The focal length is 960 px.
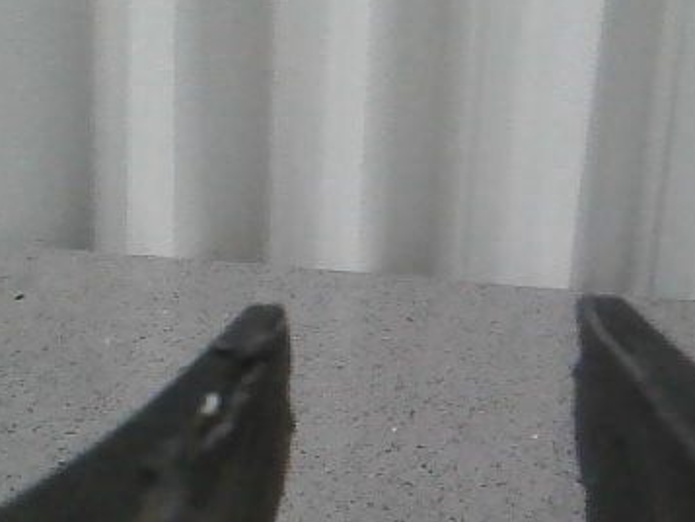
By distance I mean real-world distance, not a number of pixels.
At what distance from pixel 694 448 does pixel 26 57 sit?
0.695m

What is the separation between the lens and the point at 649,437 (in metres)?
0.088

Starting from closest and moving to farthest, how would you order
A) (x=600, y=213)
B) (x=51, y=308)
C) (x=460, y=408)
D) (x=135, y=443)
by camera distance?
(x=135, y=443), (x=460, y=408), (x=51, y=308), (x=600, y=213)

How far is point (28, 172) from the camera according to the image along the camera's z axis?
734 mm

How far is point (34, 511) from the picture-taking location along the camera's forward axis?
2.87 inches

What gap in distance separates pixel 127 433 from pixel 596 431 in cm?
5.0

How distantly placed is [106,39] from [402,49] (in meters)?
0.211

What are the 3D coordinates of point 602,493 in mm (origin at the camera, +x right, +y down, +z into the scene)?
(28, 25, 106)

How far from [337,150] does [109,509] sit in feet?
2.133

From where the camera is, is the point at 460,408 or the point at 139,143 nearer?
the point at 460,408

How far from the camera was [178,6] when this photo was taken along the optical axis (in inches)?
26.13

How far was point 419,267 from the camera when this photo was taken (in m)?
0.738

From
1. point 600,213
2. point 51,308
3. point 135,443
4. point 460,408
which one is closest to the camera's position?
point 135,443

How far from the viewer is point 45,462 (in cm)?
49.0

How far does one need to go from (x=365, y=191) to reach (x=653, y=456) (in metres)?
0.638

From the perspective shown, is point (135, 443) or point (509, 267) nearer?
point (135, 443)

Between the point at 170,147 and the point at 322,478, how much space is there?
1.015ft

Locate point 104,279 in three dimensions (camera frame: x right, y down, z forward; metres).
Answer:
(-0.168, 0.011, 0.694)

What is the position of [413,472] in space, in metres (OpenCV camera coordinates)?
(0.033, 0.102, 0.486)

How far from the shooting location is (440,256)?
2.404 feet

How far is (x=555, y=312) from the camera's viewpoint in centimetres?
66.6

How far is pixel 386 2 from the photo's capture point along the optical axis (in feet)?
2.199

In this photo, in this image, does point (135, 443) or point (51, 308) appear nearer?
point (135, 443)
